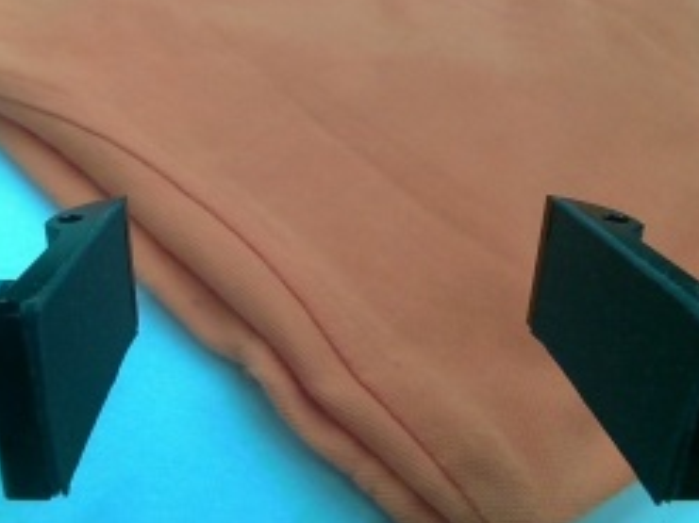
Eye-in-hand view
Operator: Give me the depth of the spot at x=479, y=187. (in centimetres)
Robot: The spot at x=479, y=187 sits about 18.9 cm away.
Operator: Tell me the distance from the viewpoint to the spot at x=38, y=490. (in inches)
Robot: The spot at x=38, y=490 sits about 2.9 in away.
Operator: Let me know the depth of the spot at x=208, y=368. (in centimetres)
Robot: The depth is 14.4 cm.
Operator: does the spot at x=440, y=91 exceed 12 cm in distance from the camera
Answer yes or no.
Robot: Yes.
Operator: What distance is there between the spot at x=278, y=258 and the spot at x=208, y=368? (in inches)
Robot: Roughly 1.3 in.
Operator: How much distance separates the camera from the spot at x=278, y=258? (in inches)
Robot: The camera is 6.0 in from the spot at x=278, y=258.
